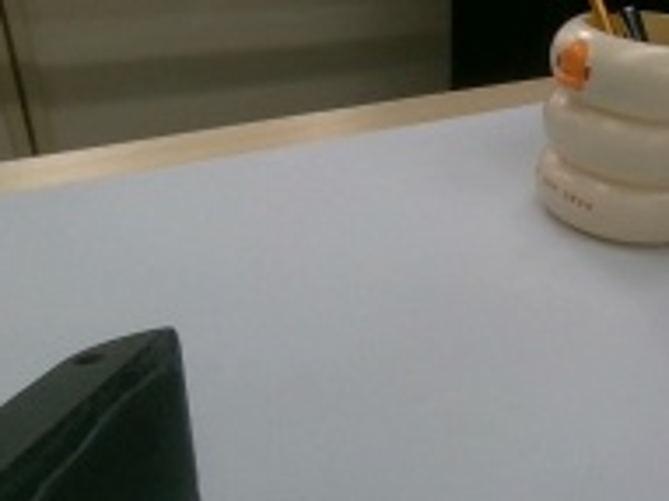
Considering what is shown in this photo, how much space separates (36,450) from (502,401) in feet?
0.700

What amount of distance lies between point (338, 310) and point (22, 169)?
0.869ft

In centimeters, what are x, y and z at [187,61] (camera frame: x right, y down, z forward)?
(-28.2, -37.5, 162.9)

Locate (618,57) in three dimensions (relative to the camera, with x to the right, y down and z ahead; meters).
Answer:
(0.127, -0.087, 0.329)

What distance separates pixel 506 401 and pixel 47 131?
1434 millimetres

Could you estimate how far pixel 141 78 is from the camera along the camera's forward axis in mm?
1601

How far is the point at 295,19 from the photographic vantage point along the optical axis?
170.5cm

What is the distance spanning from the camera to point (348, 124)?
0.582 m

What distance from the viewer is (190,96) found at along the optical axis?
5.455ft

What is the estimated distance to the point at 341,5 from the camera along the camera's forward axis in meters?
1.749

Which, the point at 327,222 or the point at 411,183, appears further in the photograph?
the point at 411,183

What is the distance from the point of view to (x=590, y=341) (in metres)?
0.294

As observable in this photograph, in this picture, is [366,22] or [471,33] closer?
[471,33]

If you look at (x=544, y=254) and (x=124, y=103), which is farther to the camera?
(x=124, y=103)

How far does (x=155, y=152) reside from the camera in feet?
1.710

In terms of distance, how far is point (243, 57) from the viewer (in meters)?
1.686

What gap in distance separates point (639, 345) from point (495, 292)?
6.7cm

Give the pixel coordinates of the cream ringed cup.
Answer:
(646, 131)
